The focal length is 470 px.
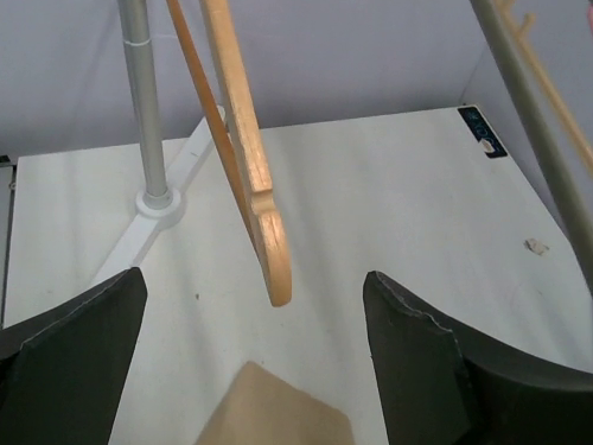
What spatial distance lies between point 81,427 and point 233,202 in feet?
1.683

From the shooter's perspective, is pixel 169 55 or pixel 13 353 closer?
pixel 13 353

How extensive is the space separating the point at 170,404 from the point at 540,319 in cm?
43.3

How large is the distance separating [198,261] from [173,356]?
0.118 m

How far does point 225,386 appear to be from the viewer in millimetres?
472

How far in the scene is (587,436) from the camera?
0.171 feet

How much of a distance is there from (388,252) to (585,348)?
9.71 inches

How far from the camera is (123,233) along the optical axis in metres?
0.538

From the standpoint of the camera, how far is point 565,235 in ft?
2.098

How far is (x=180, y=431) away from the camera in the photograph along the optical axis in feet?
1.447

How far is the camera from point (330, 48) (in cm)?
64.3

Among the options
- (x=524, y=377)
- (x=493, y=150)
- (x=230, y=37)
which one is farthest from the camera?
(x=493, y=150)

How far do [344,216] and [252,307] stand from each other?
7.02 inches

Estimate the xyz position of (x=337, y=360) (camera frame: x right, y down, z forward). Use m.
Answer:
(0.044, 0.148, 0.502)

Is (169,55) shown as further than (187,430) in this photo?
Yes

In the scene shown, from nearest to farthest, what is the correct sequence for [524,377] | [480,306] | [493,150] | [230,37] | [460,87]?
[524,377], [230,37], [480,306], [493,150], [460,87]

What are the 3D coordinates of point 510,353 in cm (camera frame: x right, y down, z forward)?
(3.9, 2.4, 8.7)

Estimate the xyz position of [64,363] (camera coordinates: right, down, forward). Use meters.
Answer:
(-0.047, 0.029, 0.091)

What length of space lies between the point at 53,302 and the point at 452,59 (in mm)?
648

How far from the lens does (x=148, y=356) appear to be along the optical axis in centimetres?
47.8

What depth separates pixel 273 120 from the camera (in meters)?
0.722

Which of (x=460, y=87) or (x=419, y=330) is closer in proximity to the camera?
(x=419, y=330)

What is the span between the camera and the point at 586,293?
0.588m
